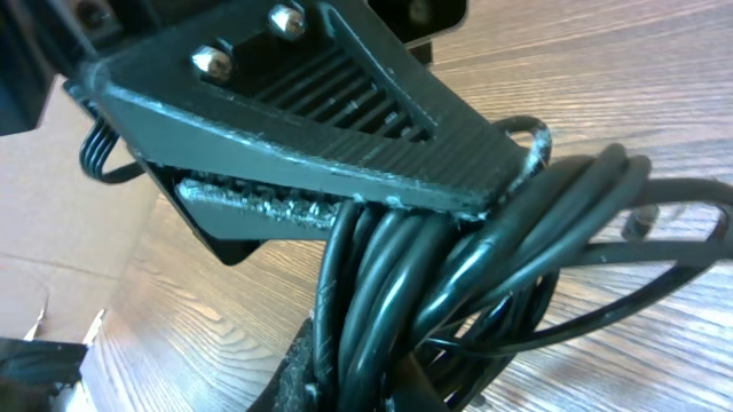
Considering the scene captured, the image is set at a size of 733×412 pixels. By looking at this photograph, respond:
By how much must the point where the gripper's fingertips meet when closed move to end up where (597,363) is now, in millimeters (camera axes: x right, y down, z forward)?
(151, 68, 143)

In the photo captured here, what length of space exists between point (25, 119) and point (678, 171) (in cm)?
35.2

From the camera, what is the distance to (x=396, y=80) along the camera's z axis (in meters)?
0.076

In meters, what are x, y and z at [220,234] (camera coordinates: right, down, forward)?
(-0.039, 0.008, 0.101)

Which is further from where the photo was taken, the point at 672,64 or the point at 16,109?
the point at 672,64

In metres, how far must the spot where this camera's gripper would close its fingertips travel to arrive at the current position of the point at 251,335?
0.419

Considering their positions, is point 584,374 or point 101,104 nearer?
point 101,104

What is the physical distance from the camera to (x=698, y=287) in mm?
220

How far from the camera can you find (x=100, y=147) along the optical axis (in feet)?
0.386

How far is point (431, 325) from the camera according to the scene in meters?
0.067

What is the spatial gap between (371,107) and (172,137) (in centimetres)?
4.1

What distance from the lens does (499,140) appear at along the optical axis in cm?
6.6

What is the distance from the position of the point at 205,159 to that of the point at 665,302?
275 mm

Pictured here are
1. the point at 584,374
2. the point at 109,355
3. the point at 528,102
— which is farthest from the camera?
the point at 109,355

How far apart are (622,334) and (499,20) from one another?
0.326 meters

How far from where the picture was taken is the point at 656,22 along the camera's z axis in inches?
11.54

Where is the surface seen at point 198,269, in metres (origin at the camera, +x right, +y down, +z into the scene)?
(-0.274, 0.109, 0.617)

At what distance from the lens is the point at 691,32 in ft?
0.899

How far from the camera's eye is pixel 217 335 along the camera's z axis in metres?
0.514

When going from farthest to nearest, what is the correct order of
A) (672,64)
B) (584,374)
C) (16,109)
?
(672,64) > (584,374) > (16,109)

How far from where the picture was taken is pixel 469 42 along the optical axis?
0.415 meters

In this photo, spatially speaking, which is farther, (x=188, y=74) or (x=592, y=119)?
(x=592, y=119)

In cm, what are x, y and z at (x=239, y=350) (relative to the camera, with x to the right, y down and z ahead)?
(-15.7, 18.7, 47.1)

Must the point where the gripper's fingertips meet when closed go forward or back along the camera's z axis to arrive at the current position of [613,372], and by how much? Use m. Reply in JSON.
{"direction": "forward", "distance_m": 0.136}

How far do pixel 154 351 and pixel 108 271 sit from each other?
315mm

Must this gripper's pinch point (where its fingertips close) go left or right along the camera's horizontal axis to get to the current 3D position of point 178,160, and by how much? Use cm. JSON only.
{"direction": "left", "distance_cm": 4.1}

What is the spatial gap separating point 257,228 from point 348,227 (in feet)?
0.098
